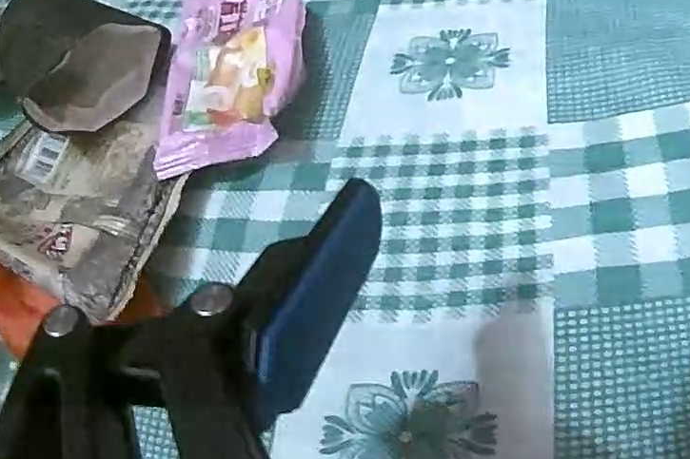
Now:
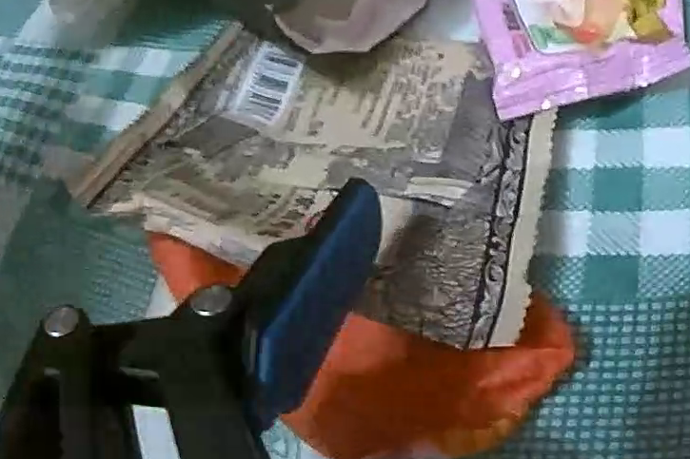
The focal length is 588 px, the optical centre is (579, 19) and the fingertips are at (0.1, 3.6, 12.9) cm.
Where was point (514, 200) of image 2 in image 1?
[151, 234]
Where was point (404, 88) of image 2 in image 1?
[115, 157]
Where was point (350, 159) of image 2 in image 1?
[74, 203]
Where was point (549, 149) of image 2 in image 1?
[178, 200]
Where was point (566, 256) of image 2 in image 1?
[188, 279]
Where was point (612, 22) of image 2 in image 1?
[246, 107]
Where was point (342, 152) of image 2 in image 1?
[72, 199]
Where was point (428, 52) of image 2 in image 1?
[134, 131]
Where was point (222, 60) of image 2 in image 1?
[24, 137]
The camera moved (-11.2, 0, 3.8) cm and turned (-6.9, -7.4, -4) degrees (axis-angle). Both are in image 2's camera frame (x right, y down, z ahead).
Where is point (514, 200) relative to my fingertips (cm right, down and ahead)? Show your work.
Match in image 1: (151, 234)
Lens distortion: too large to triangulate
Estimated depth: about 13.5 cm
Right of the camera = (x - centre x) * depth / focal length = (514 - 579) * 13.5 / 588 = -1.5 cm
Down from the camera = (y - centre y) * depth / focal length = (200 - 19) * 13.5 / 588 = 4.2 cm
Offset = (right, down, depth) - fingertips = (-1.5, 4.2, 13.5) - (0.1, 3.6, 12.9) = (-1.6, 0.6, 0.6) cm
If I closed now, would that point be between the fingertips? yes
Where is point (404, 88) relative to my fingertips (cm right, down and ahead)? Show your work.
Match in image 1: (115, 157)
Lens distortion: too large to triangulate
Estimated depth: about 16.3 cm
Right of the camera: about -5.0 cm
Down from the camera: about 2.0 cm
Offset = (right, down, depth) - fingertips = (-5.0, 2.0, 16.3) - (0.1, 3.6, 12.9) = (-5.1, -1.6, 3.4) cm
If I closed now, would that point be between the fingertips? no
